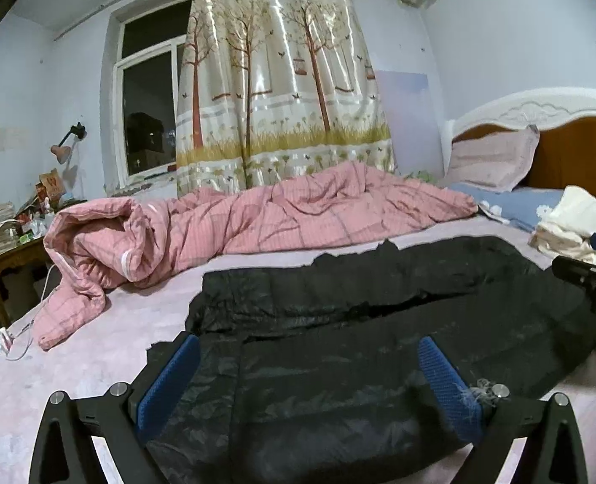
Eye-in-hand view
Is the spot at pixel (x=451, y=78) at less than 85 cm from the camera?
No
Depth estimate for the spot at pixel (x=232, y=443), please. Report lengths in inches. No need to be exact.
Approximately 5 in.
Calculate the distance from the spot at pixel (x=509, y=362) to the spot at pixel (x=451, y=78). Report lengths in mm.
About 1759 mm.
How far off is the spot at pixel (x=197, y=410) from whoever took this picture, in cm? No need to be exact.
The camera is 16 cm from the spot at pixel (x=197, y=410).
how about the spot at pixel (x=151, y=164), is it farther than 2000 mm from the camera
No
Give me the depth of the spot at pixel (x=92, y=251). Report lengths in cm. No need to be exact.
The spot at pixel (x=92, y=251) sits about 46 cm away.
